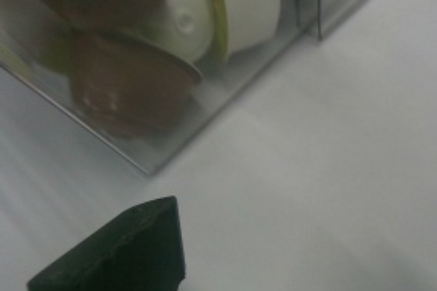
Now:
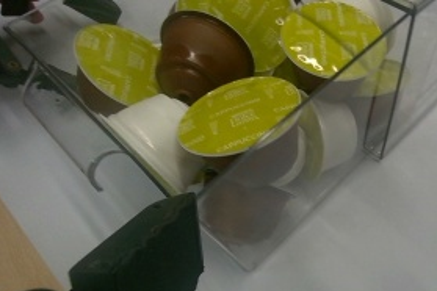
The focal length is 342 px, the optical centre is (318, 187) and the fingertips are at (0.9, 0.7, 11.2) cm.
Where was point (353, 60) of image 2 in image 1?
out of view
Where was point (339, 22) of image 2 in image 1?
out of view
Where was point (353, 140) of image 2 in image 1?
[272, 6]
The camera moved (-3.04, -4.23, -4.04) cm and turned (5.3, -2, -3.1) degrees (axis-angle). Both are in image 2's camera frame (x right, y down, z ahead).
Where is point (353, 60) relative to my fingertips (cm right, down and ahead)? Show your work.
Same point in image 1: out of view, so can't triangulate
Depth ≈ 13.5 cm
Right of the camera = (x − centre x) × depth / focal length = (353 − 318) × 13.5 / 342 = 1.4 cm
Down from the camera = (y − centre y) × depth / focal length = (60 − 187) × 13.5 / 342 = -5.0 cm
From the fingertips = (right, down, depth) − fingertips = (1.4, -5.0, 13.5) − (0.9, 0.7, 11.2) = (0.5, -5.7, 2.3) cm
If I closed now, would that point be between the fingertips? no
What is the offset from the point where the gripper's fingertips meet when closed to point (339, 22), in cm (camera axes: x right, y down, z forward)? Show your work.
Same point in image 1: out of view, so can't triangulate
Depth ≈ 17.5 cm
Right of the camera = (x − centre x) × depth / focal length = (339 − 318) × 17.5 / 342 = 1.1 cm
Down from the camera = (y − centre y) × depth / focal length = (22 − 187) × 17.5 / 342 = -8.4 cm
From the fingertips = (right, down, depth) − fingertips = (1.1, -8.4, 17.5) − (0.9, 0.7, 11.2) = (0.2, -9.1, 6.3) cm
If I closed now, would that point be between the fingertips? no
